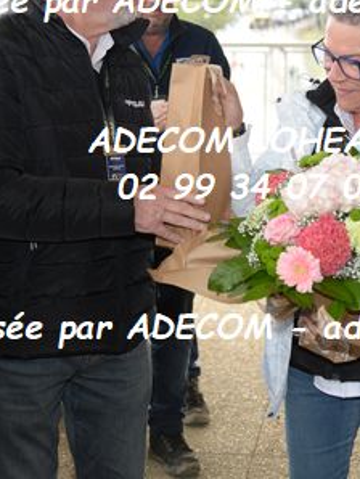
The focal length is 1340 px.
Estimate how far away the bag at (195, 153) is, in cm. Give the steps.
Edge pixels: (209, 63), (209, 225)
Actual size ≈ 28.1 cm
Size in the image = 225 − 63 = 162 px
Distance from the camera = focal length × actual size ÷ size in the image = 1340 × 28.1 ÷ 162 = 232.4 cm
